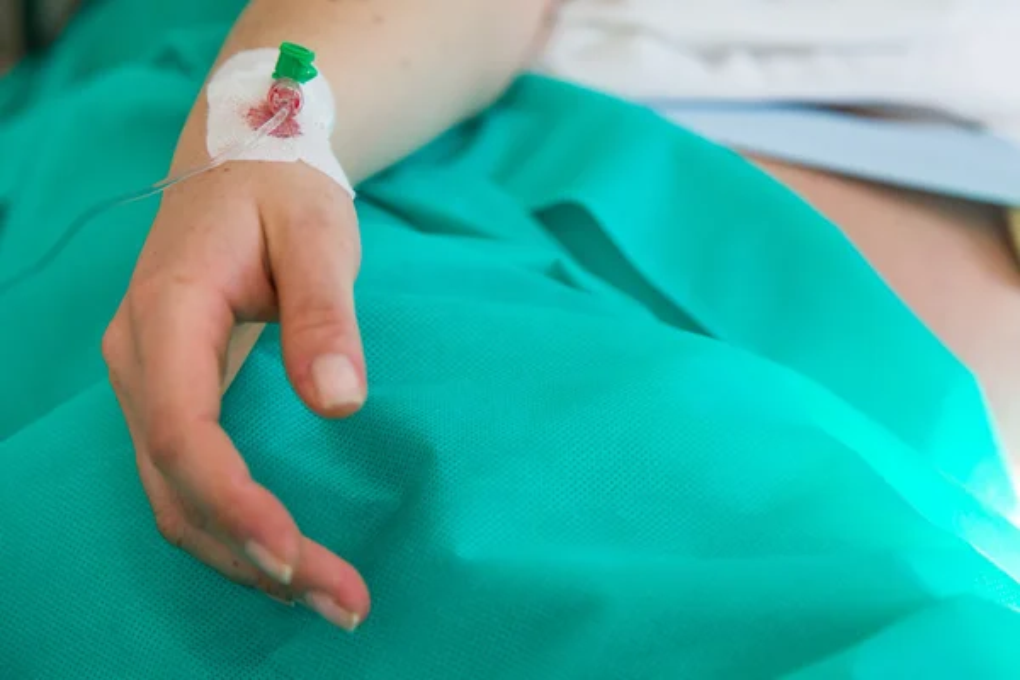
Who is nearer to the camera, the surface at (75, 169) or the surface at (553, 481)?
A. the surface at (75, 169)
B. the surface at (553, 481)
B
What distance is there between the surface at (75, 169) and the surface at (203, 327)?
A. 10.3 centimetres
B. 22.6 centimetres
B
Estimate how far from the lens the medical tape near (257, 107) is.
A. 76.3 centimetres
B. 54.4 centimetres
B
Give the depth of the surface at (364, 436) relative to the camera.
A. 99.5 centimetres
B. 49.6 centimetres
B
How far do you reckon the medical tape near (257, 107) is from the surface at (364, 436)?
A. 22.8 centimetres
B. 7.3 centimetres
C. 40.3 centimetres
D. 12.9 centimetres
D
